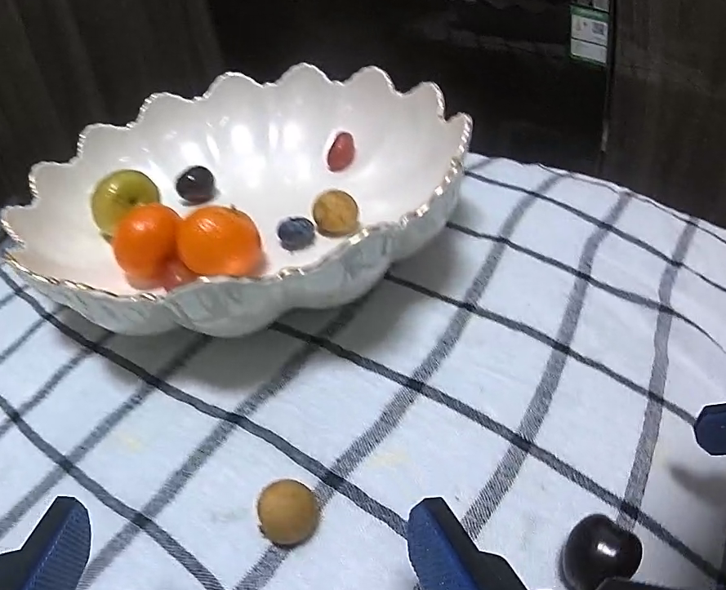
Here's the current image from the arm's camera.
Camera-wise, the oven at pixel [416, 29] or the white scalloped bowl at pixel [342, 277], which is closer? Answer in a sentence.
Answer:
In this photo, of the oven at pixel [416, 29] and the white scalloped bowl at pixel [342, 277], the one closer to the camera is the white scalloped bowl.
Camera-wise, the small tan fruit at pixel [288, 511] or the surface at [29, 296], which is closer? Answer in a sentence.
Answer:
In this photo, of the small tan fruit at pixel [288, 511] and the surface at [29, 296], the one closer to the camera is the small tan fruit at pixel [288, 511].
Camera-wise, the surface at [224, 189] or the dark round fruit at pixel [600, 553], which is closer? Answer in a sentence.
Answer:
In this photo, of the surface at [224, 189] and the dark round fruit at pixel [600, 553], the one closer to the camera is the dark round fruit at pixel [600, 553].
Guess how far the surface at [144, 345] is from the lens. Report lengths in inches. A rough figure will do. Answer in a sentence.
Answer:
The surface at [144, 345] sits 10 inches from the camera.
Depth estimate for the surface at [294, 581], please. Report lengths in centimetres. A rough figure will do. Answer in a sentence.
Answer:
From the viewpoint of this photo, the surface at [294, 581] is 15 centimetres away.
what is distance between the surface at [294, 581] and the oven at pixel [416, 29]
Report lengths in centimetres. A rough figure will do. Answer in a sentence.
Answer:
The direct distance between the surface at [294, 581] and the oven at pixel [416, 29] works out to 63 centimetres.
